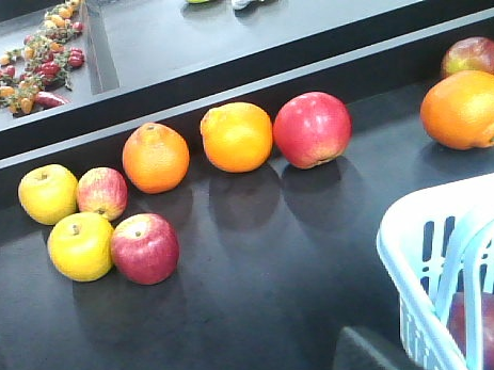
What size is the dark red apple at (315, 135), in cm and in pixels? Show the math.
Real size ≈ 8.9 cm
Edges: (296, 96), (328, 160)
Apparent size = √((328 - 296)² + (160 - 96)²) = 72 px
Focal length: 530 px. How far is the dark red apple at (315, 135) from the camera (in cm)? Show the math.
Distance from the camera = focal length · real size / apparent size = 530 · 8.9 / 72 = 65.5 cm
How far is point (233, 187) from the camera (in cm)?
70.9
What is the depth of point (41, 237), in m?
0.72
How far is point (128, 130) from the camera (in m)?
0.74
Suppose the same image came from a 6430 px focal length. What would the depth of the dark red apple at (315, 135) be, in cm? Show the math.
Distance from the camera = focal length · real size / apparent size = 6430 · 8.9 / 72 = 794.8 cm
